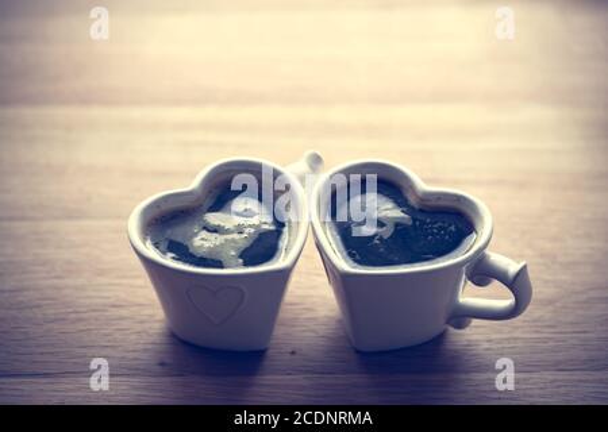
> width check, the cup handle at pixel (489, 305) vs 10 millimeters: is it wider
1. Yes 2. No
1.
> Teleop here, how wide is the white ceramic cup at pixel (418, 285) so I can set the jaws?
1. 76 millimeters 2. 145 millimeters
1.
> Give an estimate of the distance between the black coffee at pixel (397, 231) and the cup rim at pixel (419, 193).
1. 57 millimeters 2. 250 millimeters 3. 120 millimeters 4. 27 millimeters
4.
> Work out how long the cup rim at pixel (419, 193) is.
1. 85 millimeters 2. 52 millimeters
1.
